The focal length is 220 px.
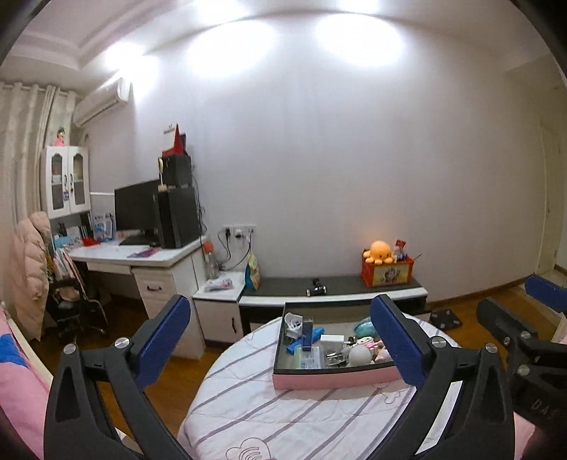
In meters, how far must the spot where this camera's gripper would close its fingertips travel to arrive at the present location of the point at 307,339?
0.294

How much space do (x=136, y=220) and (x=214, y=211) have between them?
63.0cm

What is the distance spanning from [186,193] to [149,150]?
2.072 feet

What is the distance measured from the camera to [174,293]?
1075 mm

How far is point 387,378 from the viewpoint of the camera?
29.4 cm

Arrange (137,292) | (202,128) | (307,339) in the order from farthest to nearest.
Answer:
(137,292), (202,128), (307,339)

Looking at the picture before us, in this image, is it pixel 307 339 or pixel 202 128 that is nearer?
pixel 307 339

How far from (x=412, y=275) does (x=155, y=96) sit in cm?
256.2

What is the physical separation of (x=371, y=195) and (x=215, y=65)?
1.529 metres

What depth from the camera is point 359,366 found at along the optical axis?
0.315 m

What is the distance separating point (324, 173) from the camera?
137.1cm

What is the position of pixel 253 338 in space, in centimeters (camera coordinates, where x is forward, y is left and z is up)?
(47.6, 6.0, -25.3)

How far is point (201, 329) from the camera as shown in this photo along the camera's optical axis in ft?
4.264

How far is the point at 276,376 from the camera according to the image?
1.032ft

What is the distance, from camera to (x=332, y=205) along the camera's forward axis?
4.626ft

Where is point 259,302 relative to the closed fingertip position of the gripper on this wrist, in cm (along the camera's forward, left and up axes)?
(109.4, 11.0, -36.7)

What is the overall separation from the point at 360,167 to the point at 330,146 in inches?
9.65

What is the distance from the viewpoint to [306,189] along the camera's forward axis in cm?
140.6

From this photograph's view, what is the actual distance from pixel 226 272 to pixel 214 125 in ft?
3.523

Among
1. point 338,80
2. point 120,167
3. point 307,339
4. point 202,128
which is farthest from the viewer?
point 120,167

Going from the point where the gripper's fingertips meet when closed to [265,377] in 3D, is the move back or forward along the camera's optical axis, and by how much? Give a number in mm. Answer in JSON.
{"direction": "forward", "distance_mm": 224}

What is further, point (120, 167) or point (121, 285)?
point (121, 285)

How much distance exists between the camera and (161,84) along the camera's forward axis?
133.6cm

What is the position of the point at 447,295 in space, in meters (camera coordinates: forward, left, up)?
(1.438, -1.488, -0.549)

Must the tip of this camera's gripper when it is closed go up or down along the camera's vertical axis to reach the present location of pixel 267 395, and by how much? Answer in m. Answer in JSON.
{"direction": "down", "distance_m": 0.252}

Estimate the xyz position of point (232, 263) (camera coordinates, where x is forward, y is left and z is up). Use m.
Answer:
(1.557, 0.331, -0.222)

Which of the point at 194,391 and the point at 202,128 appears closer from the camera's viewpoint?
the point at 194,391
